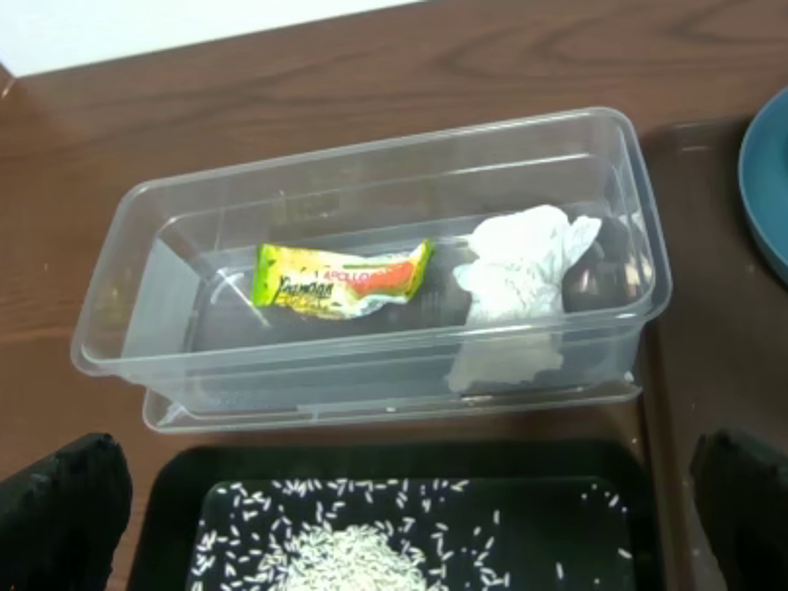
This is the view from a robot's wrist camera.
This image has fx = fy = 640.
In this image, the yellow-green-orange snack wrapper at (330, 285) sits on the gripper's left.
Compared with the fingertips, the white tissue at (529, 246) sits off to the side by eight centimetres to the right.
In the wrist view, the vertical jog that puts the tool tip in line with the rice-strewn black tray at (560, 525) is twenty-one centimetres down.
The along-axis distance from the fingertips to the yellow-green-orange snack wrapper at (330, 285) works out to thirty centimetres.
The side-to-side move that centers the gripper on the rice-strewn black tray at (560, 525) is eight centimetres to the right.
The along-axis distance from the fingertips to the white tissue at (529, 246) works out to twenty-eight centimetres.
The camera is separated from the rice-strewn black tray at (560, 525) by thirty-three centimetres.
